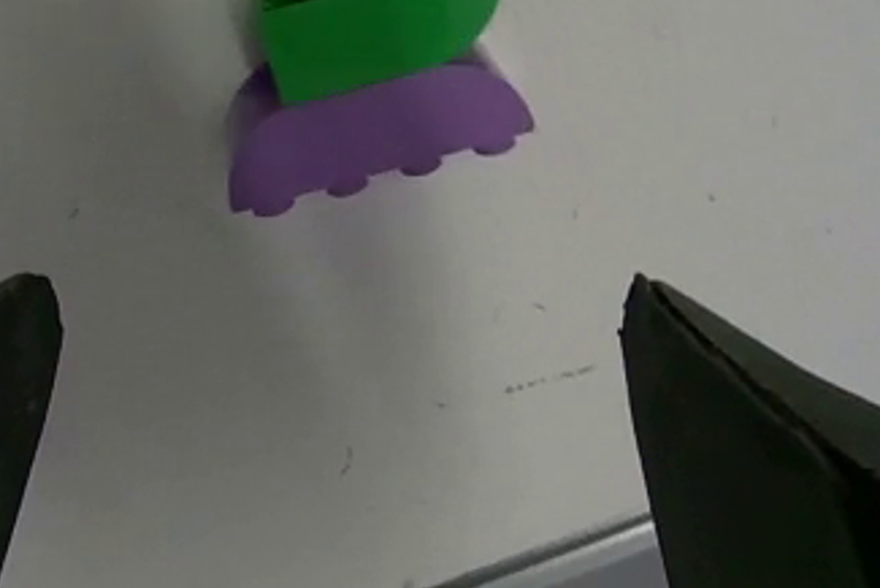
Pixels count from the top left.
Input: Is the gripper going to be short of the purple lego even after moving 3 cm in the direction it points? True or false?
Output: True.
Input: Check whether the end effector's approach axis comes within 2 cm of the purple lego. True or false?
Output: False.
